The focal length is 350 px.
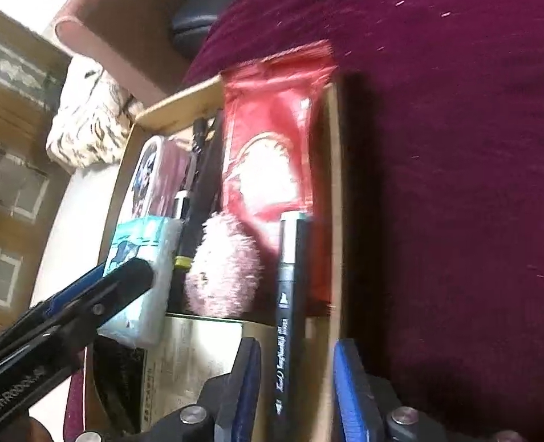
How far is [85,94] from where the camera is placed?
2016 millimetres

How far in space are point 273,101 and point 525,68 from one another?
177 millimetres

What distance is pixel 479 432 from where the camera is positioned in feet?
0.40

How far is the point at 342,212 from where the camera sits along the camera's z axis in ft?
0.57

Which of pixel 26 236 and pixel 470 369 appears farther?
pixel 26 236

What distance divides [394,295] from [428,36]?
0.20 metres

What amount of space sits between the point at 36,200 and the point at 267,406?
315.9 centimetres

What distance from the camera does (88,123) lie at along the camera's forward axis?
179.4 cm

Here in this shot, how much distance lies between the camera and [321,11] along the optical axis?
31.5 cm

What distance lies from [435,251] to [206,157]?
6.24 inches

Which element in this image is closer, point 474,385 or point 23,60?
point 474,385

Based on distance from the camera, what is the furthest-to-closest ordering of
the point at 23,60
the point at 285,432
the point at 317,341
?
the point at 23,60 → the point at 317,341 → the point at 285,432

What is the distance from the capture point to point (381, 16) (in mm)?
269

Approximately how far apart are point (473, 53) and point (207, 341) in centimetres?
26.0

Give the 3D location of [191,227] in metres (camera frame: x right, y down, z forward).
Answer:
(-0.047, 0.004, 0.204)

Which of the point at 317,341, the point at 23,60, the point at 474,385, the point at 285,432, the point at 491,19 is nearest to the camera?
the point at 474,385

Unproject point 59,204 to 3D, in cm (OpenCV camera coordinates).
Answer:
(-188.8, -19.1, 270.6)

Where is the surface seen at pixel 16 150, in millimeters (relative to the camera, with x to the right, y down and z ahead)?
(-2186, -663, 2371)

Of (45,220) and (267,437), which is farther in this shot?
(45,220)

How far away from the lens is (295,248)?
17.9 centimetres

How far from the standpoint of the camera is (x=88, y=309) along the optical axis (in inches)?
5.47

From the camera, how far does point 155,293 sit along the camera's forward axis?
184 millimetres

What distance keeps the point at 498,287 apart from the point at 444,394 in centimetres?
6.1
